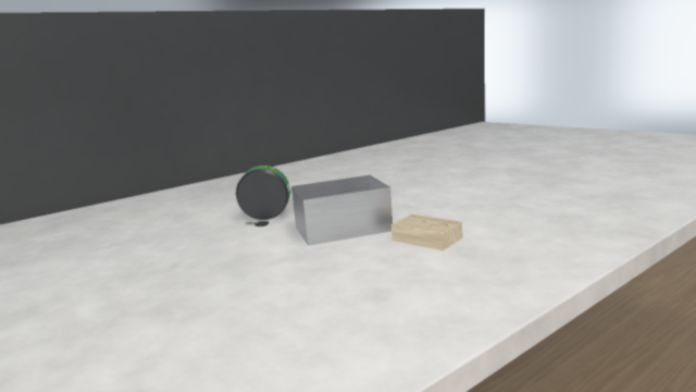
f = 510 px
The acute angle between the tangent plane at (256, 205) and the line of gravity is 0 degrees.
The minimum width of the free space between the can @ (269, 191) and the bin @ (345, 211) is 4.6 cm.
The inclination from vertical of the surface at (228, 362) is 90 degrees.
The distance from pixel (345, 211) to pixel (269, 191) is 16.5 cm.
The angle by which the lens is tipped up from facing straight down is 75 degrees.
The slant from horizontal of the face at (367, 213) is 90 degrees.
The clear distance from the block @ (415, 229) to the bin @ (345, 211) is 2.1 cm.
